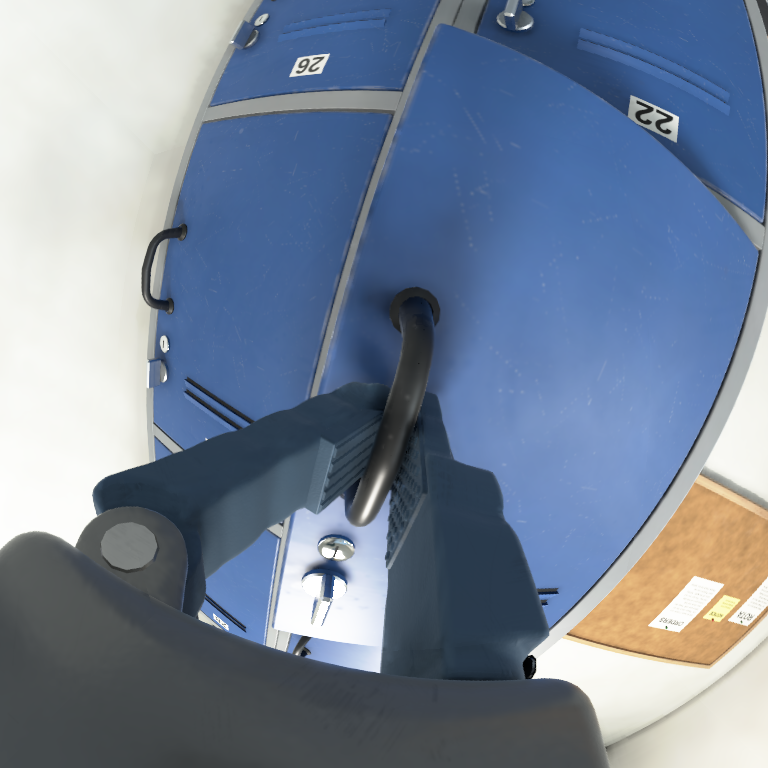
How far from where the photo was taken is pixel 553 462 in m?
0.166

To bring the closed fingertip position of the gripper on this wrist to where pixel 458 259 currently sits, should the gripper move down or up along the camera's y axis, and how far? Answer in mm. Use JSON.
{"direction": "up", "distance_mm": 66}

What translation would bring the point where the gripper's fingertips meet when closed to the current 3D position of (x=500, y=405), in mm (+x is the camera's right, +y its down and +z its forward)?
(47, -6, 9)

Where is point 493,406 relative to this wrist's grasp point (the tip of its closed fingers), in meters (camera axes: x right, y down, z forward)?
(0.043, -0.005, 0.009)

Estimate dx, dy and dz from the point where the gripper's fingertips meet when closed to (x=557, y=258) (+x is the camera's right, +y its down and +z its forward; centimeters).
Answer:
(6.8, -7.1, -1.5)

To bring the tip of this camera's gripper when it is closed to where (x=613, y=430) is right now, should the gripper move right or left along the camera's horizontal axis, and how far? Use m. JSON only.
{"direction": "right", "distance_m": 0.122}

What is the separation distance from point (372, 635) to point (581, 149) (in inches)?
13.60

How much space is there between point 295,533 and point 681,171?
0.302 metres

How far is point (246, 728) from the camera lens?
0.055ft

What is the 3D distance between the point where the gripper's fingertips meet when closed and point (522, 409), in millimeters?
59

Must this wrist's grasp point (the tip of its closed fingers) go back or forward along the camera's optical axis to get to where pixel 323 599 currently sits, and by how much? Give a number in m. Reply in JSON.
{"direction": "forward", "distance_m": 0.019}

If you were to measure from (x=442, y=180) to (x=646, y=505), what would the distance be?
0.823 feet

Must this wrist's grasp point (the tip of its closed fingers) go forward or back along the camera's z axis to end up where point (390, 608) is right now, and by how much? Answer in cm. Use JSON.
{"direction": "back", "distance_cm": 7.4}

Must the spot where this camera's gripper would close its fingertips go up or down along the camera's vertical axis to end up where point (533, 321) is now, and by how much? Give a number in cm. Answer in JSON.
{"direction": "up", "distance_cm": 4.3}

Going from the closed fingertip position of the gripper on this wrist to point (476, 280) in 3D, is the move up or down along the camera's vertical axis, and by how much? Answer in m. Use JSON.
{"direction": "up", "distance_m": 0.058}

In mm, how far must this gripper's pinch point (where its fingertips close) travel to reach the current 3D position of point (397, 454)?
38

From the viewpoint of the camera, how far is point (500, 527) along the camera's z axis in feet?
0.216

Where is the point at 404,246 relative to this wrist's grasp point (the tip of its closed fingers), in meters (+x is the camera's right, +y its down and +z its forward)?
(0.000, -0.070, -0.017)

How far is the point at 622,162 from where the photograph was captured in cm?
11.0

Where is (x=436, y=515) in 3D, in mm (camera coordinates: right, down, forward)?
(11, 26, 64)
